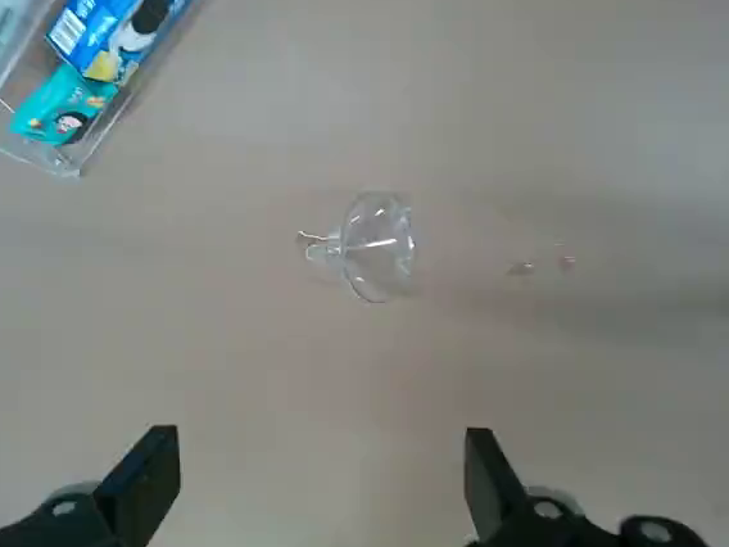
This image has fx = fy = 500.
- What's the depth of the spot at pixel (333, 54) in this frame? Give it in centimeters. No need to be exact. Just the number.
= 51
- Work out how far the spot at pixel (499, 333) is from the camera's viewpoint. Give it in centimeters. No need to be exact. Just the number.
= 56
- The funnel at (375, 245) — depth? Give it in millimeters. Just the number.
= 552
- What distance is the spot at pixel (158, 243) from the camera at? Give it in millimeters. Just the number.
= 587
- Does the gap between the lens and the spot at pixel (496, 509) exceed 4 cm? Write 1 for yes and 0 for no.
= 1
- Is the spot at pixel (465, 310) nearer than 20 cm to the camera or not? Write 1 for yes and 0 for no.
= 0
